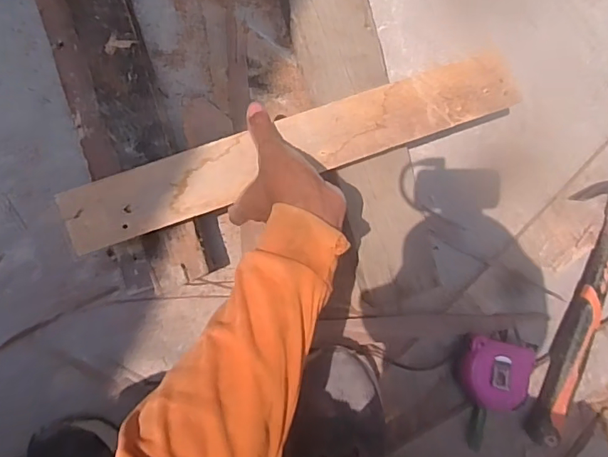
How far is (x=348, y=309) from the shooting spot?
590mm

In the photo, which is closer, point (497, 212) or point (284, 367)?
point (284, 367)

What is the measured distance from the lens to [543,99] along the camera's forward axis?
58.6 centimetres

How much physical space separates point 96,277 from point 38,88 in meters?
0.22

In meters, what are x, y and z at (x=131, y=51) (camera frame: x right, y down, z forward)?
(-0.177, -0.183, 0.478)

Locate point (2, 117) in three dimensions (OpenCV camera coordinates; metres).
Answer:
(-0.333, -0.124, 0.523)

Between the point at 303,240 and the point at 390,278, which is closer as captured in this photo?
the point at 303,240

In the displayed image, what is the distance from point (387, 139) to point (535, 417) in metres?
0.38

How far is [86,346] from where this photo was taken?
56.8 centimetres

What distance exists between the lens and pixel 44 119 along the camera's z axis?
527 millimetres

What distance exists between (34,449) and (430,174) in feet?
1.71

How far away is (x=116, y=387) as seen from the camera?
0.57m

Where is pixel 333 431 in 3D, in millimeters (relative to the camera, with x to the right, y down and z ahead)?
(30, 205, 529)

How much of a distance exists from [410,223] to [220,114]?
24.5 cm

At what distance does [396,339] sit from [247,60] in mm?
374

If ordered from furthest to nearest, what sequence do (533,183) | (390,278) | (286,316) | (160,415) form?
(533,183) > (390,278) > (286,316) > (160,415)

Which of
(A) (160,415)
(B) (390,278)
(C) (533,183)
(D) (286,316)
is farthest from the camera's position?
(C) (533,183)

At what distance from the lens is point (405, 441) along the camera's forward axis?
0.61 meters

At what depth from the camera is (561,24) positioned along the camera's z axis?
58.2 centimetres

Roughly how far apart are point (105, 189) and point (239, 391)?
23.7cm

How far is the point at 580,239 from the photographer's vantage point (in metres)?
0.60

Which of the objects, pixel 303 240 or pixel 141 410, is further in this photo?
pixel 303 240

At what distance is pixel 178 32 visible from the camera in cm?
53.0
